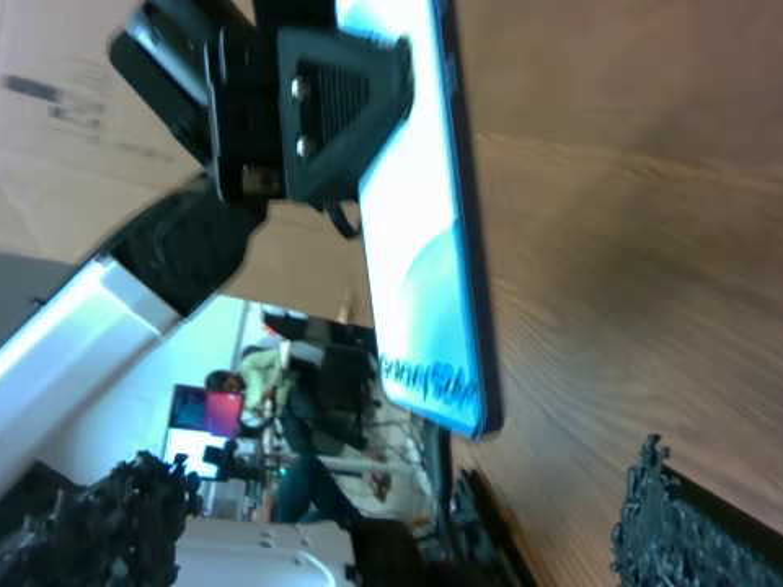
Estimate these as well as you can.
State the distance between the gripper fingertips and the phone. I need it in inches. Leave out the unit.
Answer: 3.3
